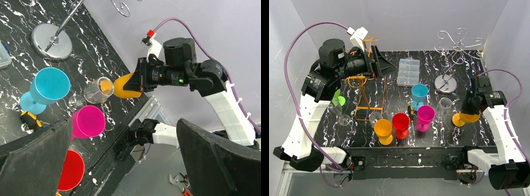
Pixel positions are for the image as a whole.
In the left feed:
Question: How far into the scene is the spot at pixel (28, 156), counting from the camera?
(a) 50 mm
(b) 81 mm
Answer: b

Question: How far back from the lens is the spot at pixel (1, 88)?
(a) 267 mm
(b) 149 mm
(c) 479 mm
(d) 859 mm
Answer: c

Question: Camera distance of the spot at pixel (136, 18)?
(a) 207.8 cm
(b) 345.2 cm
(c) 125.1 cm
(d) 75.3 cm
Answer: d

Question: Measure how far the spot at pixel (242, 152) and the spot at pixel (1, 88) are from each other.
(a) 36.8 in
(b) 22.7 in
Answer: b

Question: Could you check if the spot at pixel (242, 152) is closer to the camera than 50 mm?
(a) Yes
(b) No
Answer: b

